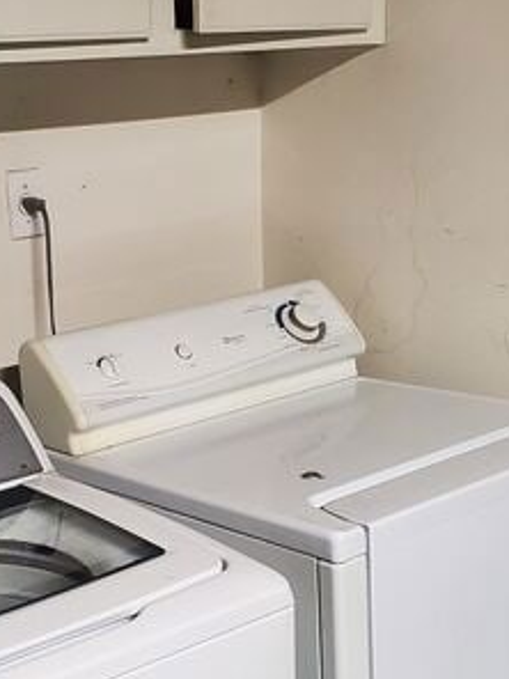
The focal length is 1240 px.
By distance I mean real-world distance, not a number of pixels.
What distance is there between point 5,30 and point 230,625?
82 centimetres

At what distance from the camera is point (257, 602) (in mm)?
1364

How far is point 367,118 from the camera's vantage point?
2.26 meters

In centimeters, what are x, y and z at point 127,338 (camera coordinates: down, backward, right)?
(0, -195, -20)

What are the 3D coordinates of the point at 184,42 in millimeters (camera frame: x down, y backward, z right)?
(-438, -1905, -108)

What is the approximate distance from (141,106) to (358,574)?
42.3 inches

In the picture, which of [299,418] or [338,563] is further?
[299,418]

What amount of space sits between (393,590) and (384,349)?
33.0 inches

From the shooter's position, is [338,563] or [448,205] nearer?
[338,563]

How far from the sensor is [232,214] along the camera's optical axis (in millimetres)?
2426

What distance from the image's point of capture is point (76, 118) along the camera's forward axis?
2140mm

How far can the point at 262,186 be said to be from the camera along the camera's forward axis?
8.11ft

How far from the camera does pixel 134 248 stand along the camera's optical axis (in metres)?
2.25

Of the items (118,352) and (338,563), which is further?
(118,352)

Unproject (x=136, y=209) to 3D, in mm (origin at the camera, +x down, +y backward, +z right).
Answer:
(-229, -2246, -213)

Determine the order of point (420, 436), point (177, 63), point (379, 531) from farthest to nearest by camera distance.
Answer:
1. point (177, 63)
2. point (420, 436)
3. point (379, 531)

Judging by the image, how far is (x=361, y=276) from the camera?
2318 mm

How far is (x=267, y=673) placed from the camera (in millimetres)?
1384

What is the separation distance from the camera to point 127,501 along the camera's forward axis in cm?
164

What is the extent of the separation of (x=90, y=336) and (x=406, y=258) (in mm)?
621

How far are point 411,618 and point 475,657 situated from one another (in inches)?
6.3

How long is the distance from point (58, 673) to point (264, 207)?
1.43m

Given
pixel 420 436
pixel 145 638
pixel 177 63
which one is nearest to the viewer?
pixel 145 638
